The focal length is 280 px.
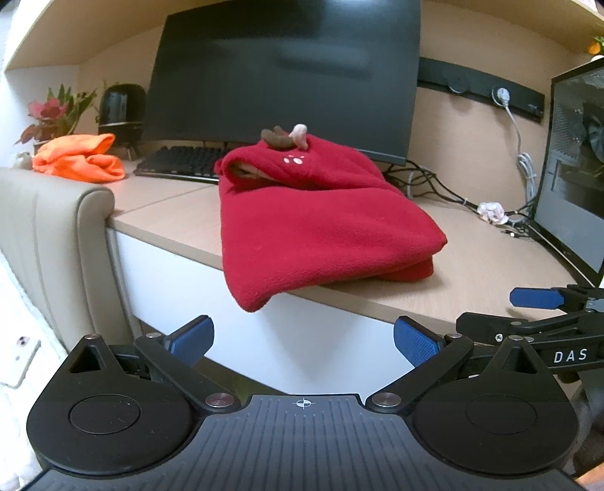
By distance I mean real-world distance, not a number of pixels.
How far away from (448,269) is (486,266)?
0.088 metres

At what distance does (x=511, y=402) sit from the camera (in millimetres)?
47

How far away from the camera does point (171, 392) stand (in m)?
0.058

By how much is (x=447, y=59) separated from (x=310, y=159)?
578 mm

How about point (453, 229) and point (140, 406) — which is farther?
point (453, 229)

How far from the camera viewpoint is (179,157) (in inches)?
23.80

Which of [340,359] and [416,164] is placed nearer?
[340,359]

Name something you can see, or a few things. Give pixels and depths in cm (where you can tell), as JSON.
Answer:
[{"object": "red fleece hoodie", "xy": [317, 227], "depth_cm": 22.0}, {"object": "beige padded headboard", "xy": [56, 227]}, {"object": "wooden desk", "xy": [471, 271], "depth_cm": 31.6}, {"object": "large monitor", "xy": [283, 72], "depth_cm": 47.7}, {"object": "orange garment", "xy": [80, 156], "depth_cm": 42.7}]

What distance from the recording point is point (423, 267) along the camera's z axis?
0.841 ft

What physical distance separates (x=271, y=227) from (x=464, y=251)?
1.014 feet

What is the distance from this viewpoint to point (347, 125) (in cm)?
48.4

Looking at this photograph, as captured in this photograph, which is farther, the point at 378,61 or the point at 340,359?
the point at 378,61

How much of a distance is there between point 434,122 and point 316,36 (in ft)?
1.191

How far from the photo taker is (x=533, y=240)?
19.01 inches

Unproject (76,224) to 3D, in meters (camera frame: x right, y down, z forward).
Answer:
(-0.304, -0.032, 0.271)

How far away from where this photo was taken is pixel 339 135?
1.624 ft

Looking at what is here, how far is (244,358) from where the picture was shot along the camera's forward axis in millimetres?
303

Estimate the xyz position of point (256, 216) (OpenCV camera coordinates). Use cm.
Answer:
(-4.2, -2.8, 23.4)
